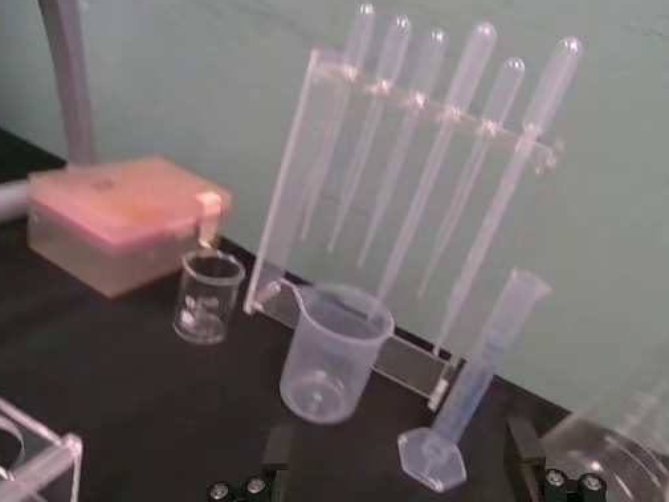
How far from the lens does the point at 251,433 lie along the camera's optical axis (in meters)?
0.292

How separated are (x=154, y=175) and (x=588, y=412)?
353mm

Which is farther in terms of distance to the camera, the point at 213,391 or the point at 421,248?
the point at 421,248

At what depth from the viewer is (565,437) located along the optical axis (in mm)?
313

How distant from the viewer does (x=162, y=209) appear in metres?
0.372

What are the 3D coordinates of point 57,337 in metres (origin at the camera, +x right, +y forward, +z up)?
(-0.163, 0.317, -0.051)

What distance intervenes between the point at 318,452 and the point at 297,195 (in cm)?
16.7

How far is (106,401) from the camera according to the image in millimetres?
285

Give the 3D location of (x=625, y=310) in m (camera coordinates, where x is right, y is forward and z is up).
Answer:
(0.342, 0.587, -0.070)

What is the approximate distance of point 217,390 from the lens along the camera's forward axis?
12.33 inches

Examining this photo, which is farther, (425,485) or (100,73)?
(100,73)

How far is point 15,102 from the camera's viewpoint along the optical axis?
91.1 cm

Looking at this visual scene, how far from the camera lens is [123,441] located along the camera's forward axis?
266mm

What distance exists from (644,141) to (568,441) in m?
0.368

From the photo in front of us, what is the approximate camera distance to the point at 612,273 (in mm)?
581

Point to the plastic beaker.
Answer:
(333,354)

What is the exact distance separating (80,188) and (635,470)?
1.295 feet

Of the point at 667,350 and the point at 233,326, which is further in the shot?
the point at 233,326
